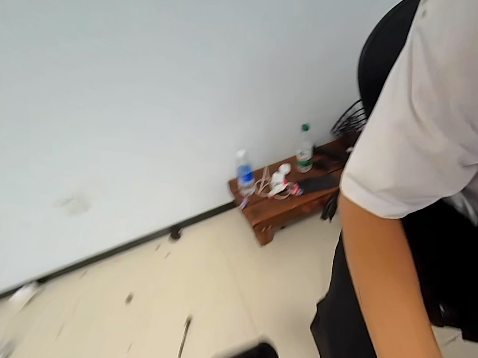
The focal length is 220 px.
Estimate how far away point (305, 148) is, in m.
0.910
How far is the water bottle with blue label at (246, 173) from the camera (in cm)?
90.1
